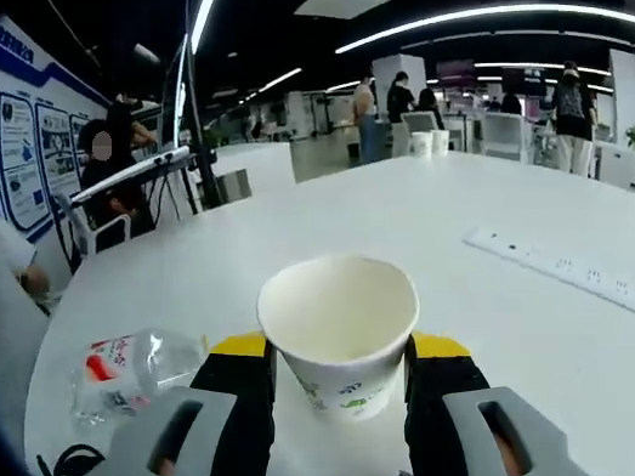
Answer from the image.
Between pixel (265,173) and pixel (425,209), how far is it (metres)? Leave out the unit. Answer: 1.688
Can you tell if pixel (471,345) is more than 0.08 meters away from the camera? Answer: Yep.
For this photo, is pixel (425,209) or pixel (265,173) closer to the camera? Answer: pixel (425,209)
